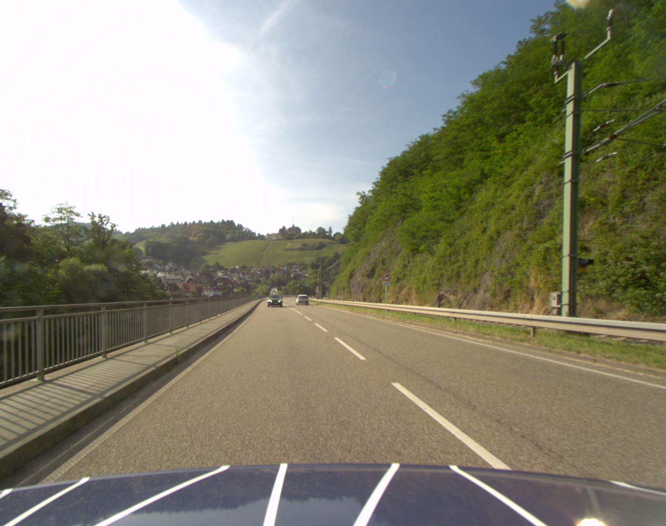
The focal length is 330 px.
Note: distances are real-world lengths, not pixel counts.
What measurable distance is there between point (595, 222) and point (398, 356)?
56.1 feet

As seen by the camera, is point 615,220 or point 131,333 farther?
point 615,220

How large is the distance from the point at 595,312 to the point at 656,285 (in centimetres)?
259

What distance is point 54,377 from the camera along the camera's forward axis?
484 centimetres

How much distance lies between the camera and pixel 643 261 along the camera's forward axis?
54.8ft

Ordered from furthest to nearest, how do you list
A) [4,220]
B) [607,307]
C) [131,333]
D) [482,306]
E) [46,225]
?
[46,225], [4,220], [482,306], [607,307], [131,333]

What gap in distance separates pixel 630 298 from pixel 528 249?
7.27m

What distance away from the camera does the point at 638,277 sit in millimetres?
16336

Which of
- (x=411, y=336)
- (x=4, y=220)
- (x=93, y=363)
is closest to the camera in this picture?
(x=93, y=363)

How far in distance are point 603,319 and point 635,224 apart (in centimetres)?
469

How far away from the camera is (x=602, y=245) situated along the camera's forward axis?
1837cm

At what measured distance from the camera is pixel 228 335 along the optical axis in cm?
1314

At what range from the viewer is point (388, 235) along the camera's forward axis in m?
52.7

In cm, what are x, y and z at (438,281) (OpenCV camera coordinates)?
(961, 193, 3324)

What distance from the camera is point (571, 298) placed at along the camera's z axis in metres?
11.2

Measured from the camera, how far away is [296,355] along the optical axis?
8.69 metres

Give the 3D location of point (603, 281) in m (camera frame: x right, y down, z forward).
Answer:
(12.94, 1.07, 18.34)

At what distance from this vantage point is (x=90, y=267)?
4635 cm

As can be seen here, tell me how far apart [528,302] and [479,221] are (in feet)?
35.1

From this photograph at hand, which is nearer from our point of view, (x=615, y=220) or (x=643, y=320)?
(x=643, y=320)

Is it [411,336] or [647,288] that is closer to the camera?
[411,336]

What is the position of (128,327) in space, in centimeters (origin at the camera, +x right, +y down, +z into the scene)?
(-524, 163, 764)

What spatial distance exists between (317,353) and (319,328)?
21.3 ft
